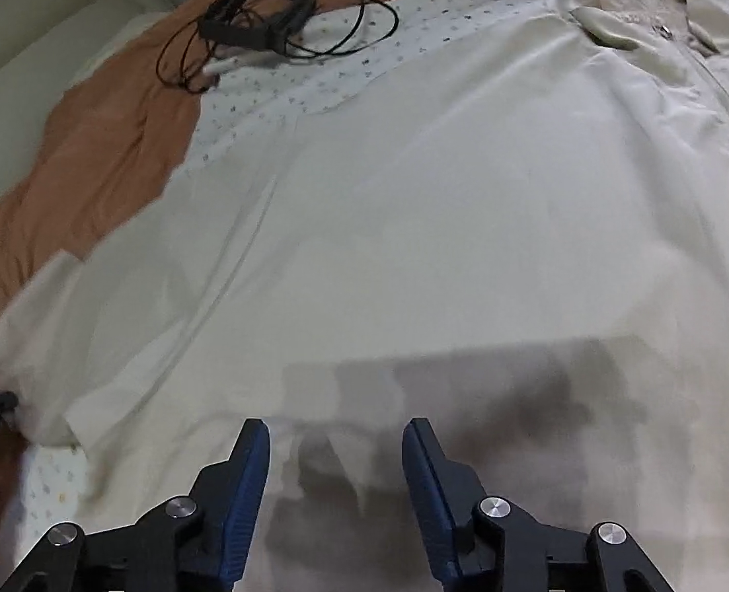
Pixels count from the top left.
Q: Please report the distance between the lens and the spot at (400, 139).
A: About 23.4 centimetres.
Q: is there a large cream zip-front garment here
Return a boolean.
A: True
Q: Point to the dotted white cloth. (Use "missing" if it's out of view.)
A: (299, 71)
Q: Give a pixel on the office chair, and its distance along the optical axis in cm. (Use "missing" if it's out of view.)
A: missing
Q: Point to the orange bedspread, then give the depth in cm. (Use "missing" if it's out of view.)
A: (94, 137), 44.6 centimetres
